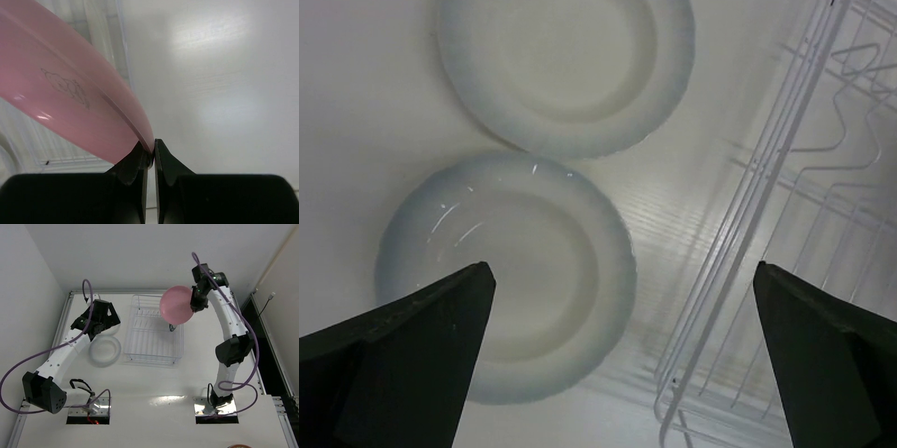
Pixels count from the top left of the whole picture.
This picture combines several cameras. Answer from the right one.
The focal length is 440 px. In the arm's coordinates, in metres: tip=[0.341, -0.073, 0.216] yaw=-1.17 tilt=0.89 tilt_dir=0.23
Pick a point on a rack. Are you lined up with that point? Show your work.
Rack: at (862, 160)
Going straight down, the gripper lands at: (578, 242)
Offset right in the picture ≈ 0.256 m
Offset up in the picture ≈ 0.069 m
Picture right, in the arm's axes = (cos(yaw), sin(yaw)) = (cos(-1.17), sin(-1.17)) = (0.390, -0.921)
Picture up, in the arm's axes = (-sin(yaw), cos(yaw)) = (0.921, 0.390)
Move = offset right * picture right + offset up * picture up = 0.256 * (0.390, -0.921) + 0.069 * (0.921, 0.390) = (0.163, -0.209) m
Target = tip + move = (0.341, -0.073) + (0.163, -0.209) = (0.504, -0.282) m
Distance to move = sqrt(0.163^2 + (-0.209)^2) = 0.265 m
Lined up (within 0.02 m)? 0.265 >= 0.02, so no
